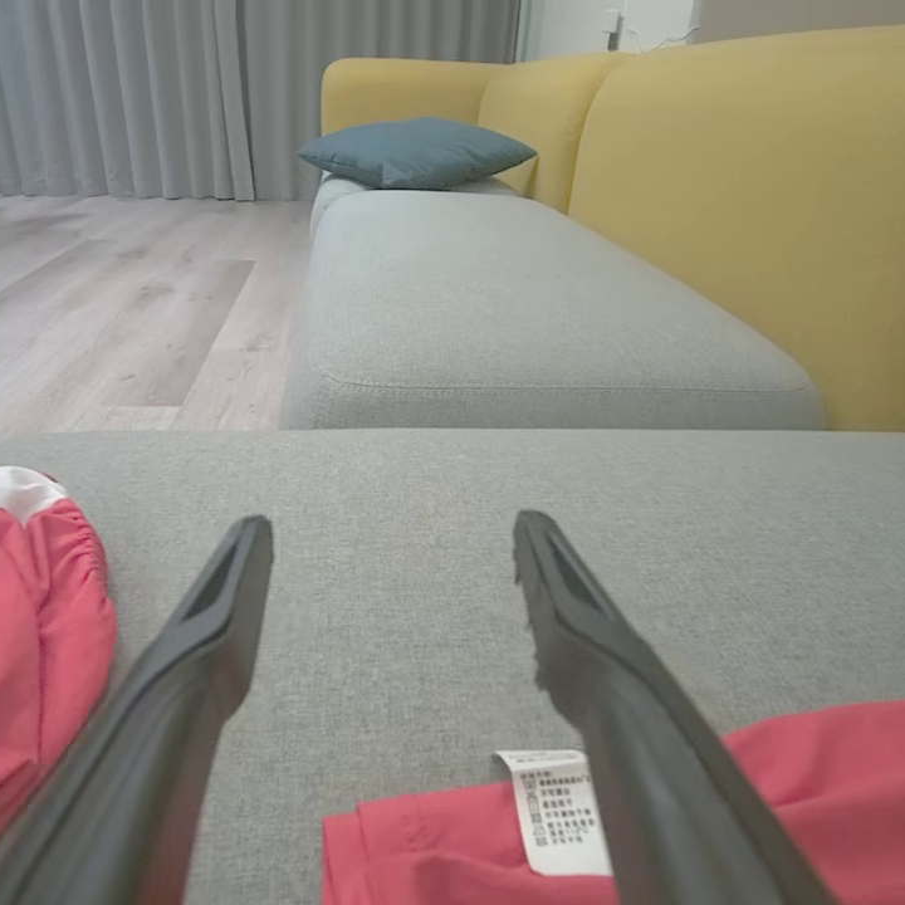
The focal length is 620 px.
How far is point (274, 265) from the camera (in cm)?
224.0
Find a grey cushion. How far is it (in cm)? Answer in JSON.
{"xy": [487, 322], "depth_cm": 65.1}
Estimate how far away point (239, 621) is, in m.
0.084
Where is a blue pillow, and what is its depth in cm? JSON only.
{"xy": [425, 152], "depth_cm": 153.1}
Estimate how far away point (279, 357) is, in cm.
150.1
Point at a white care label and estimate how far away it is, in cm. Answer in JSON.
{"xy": [559, 821], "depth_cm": 17.0}
